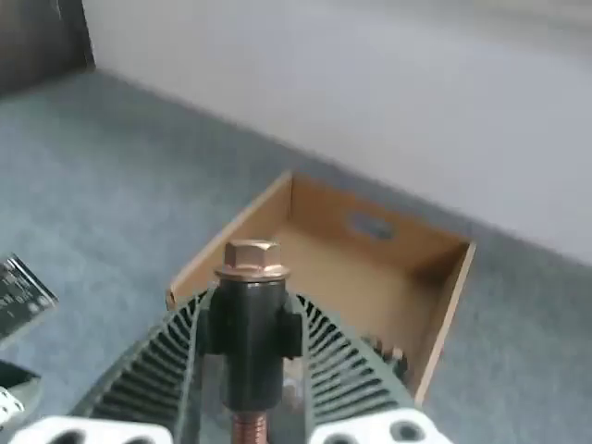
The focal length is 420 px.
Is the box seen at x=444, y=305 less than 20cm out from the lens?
no
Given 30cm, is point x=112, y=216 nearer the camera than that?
no
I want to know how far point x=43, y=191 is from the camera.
44.3cm
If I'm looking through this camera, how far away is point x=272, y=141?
54.8cm
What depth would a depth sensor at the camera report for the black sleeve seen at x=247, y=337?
11.3cm
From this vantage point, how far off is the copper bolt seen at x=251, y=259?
11.5cm
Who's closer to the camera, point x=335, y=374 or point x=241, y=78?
point x=335, y=374
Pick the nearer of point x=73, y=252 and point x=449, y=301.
point x=449, y=301
